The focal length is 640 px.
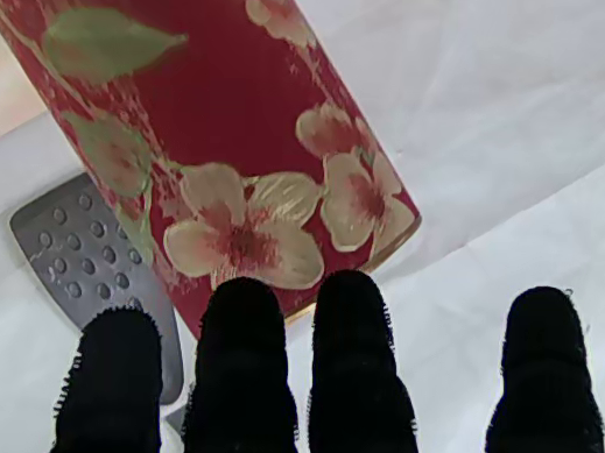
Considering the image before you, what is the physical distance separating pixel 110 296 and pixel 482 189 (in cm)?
27.2

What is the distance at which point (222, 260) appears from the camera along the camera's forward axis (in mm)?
197

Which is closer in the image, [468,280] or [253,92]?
[253,92]

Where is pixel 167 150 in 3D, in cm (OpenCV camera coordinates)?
(-4.1, -2.3, 19.6)

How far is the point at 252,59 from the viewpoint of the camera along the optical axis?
0.649ft

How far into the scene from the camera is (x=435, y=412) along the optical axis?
17.76 inches

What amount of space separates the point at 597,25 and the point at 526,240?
0.189 metres

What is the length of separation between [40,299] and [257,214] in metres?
0.273

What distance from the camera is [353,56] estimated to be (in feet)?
1.551

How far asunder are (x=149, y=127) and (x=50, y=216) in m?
0.250

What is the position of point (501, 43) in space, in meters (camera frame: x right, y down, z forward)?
(0.154, -0.142, 0.482)

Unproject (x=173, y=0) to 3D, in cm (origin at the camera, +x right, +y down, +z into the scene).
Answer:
(-3.9, -6.9, 19.4)

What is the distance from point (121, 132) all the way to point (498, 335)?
0.344 meters

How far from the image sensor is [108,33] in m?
0.194

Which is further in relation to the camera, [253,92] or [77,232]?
[77,232]

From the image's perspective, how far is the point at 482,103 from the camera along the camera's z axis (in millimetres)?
474

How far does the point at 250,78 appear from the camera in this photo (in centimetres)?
19.7

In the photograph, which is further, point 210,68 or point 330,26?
point 330,26

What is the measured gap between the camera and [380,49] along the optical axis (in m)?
0.471

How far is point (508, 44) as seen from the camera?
19.01 inches

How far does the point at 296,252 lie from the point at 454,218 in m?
0.293
